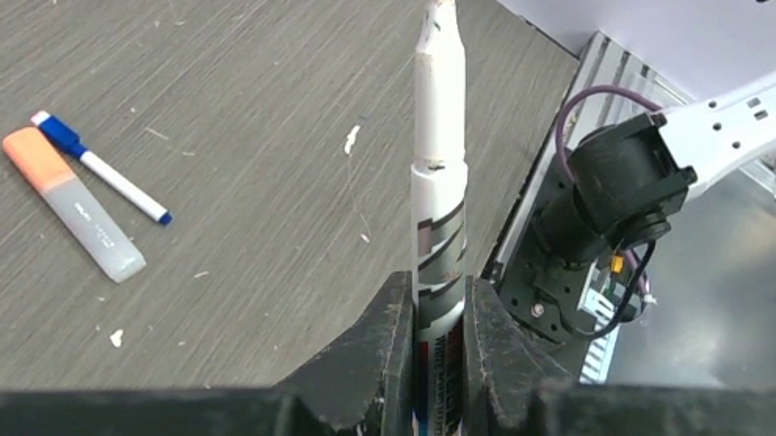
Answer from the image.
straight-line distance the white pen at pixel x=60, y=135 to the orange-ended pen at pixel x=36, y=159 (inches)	1.0
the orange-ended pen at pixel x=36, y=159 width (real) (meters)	0.023
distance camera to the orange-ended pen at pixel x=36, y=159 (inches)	15.2
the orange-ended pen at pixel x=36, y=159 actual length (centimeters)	11.7
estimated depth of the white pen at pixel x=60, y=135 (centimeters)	40.3
